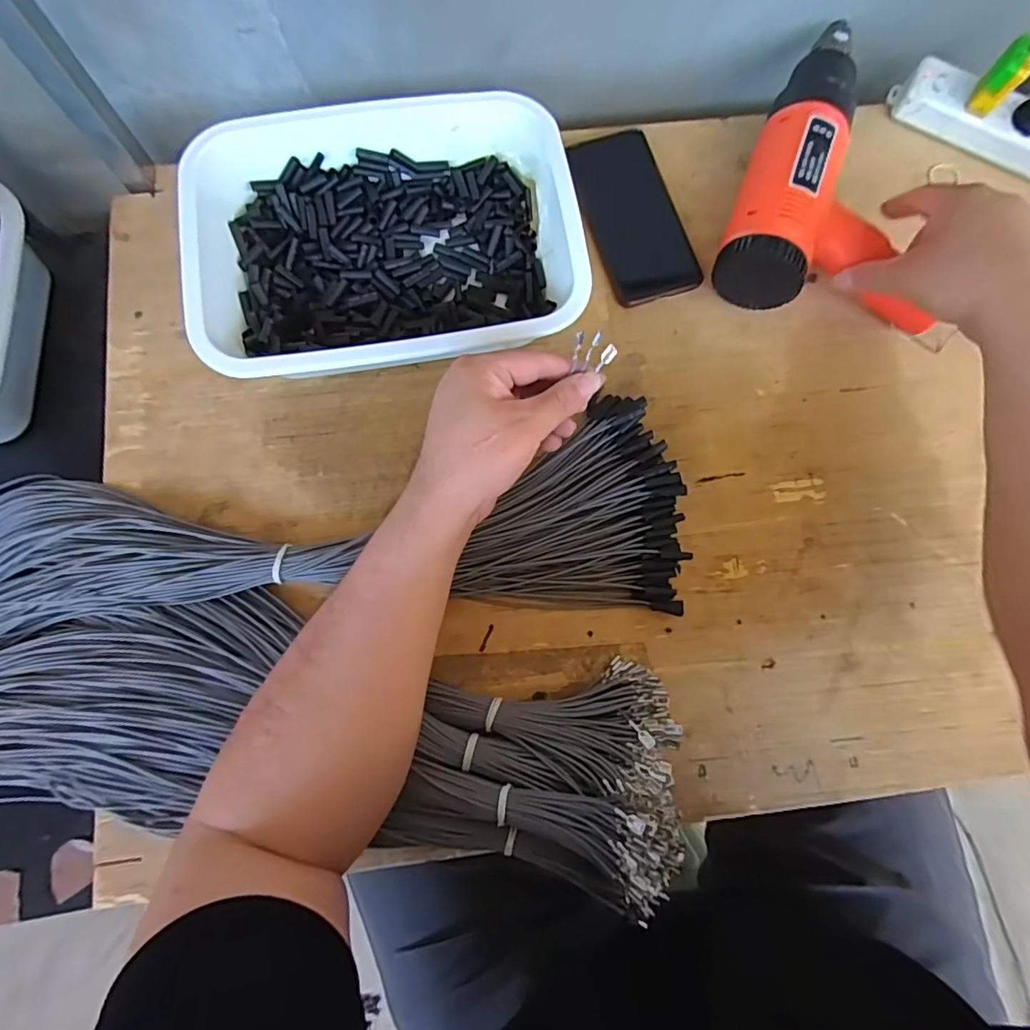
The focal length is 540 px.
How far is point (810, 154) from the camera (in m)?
0.422
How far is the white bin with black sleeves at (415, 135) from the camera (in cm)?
44.2
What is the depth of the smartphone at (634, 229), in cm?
48.9
